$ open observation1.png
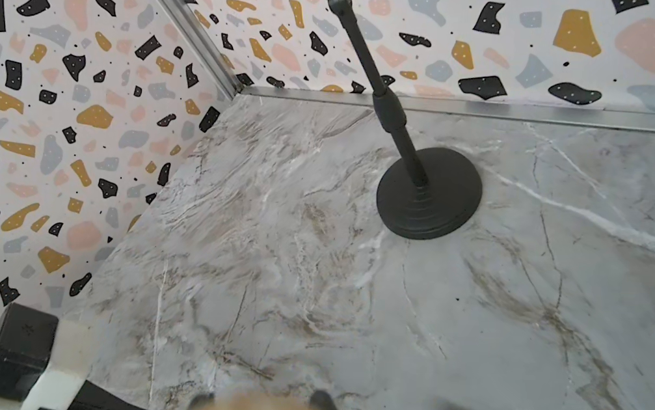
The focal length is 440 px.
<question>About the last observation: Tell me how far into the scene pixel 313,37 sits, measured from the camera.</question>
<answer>~0.682 m</answer>
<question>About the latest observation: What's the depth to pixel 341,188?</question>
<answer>~0.601 m</answer>
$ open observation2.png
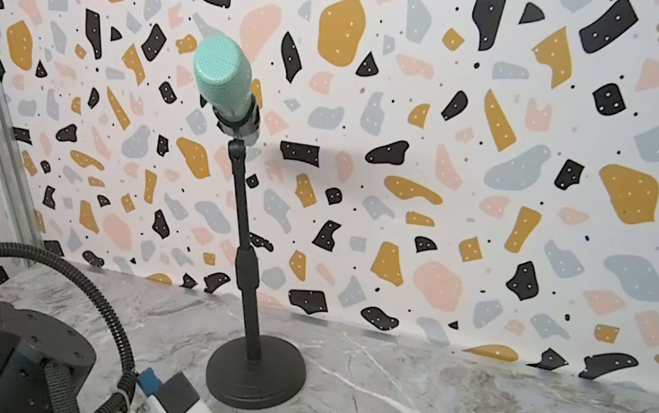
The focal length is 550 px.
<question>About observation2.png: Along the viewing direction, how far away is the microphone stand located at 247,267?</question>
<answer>~0.559 m</answer>
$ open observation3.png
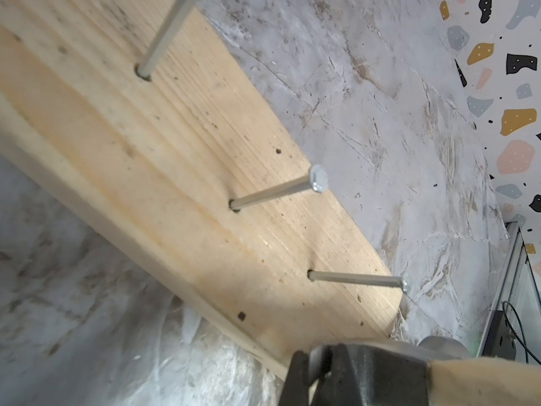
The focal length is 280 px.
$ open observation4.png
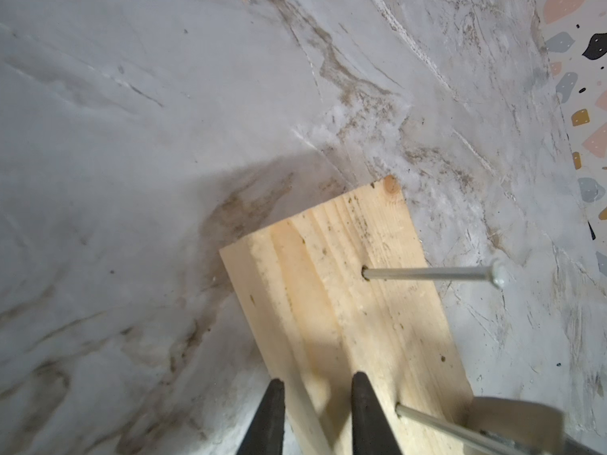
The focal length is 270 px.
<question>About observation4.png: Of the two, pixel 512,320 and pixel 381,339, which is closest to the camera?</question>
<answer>Pixel 381,339</answer>
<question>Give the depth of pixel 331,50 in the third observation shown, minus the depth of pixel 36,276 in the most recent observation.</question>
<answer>0.139 m</answer>
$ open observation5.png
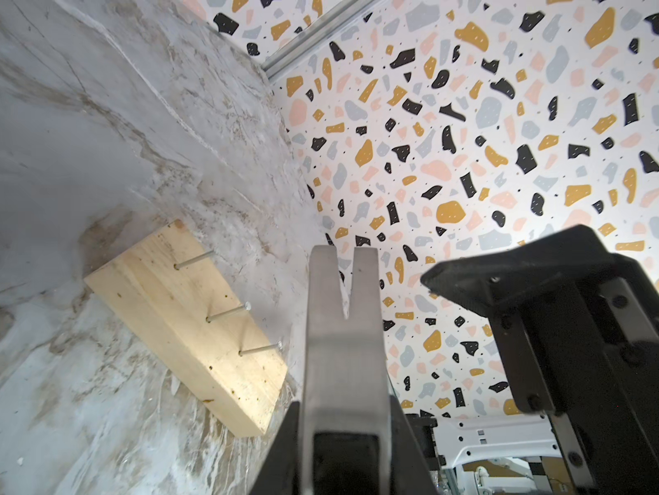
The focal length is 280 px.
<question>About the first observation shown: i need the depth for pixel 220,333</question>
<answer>~0.542 m</answer>
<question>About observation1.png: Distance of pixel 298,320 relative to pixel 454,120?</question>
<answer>~0.306 m</answer>
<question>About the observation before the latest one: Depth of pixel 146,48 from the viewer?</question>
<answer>~0.115 m</answer>
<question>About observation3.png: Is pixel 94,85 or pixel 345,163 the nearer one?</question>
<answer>Pixel 94,85</answer>
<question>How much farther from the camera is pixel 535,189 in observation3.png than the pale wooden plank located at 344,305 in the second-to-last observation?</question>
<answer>0.349 m</answer>
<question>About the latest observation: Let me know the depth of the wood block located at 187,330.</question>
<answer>~0.228 m</answer>
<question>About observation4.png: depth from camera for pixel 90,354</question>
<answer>~0.090 m</answer>
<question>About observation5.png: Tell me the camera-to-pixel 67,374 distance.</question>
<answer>~0.183 m</answer>
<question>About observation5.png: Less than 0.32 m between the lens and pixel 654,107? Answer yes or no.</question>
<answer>No</answer>
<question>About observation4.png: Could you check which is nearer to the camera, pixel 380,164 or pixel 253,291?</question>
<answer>Pixel 253,291</answer>
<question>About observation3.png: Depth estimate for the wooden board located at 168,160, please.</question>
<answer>~0.102 m</answer>
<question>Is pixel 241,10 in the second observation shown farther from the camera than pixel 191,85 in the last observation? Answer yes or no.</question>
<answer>Yes</answer>
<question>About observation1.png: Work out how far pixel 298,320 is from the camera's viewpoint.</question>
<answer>~0.506 m</answer>
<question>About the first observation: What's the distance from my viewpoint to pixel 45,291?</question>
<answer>~0.744 m</answer>
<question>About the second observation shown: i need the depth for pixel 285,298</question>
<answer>~0.773 m</answer>
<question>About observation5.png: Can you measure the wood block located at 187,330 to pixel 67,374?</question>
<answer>~0.074 m</answer>
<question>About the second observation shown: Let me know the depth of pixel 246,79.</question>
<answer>~0.448 m</answer>
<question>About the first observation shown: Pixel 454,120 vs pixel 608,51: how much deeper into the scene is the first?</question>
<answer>~0.111 m</answer>
